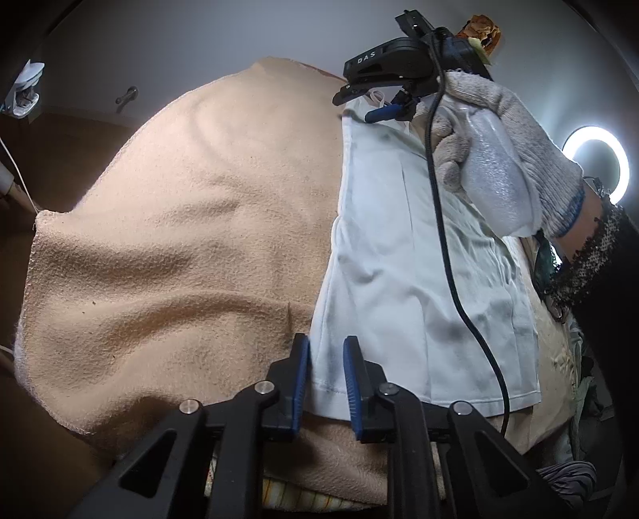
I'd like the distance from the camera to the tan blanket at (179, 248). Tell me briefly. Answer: 4.4 inches from the camera.
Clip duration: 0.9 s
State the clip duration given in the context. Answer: 0.9 s
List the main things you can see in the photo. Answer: There is a tan blanket, a white cloth item, black gripper jaws, a gloved hand, a second black gripper with a cable, and a glowing ring light.
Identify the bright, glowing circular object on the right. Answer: It is a ring light.
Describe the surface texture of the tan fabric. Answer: Fuzzy and fleecy
